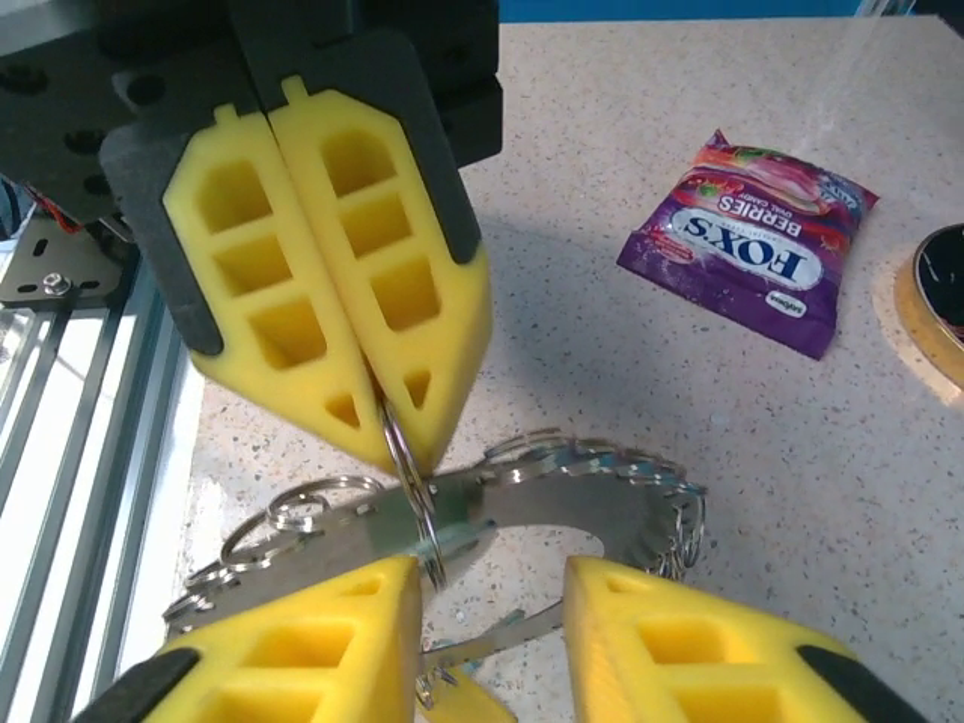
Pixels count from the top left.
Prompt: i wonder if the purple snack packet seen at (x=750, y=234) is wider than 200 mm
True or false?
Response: False

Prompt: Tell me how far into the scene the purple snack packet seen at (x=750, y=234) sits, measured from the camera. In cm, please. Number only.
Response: 37.5

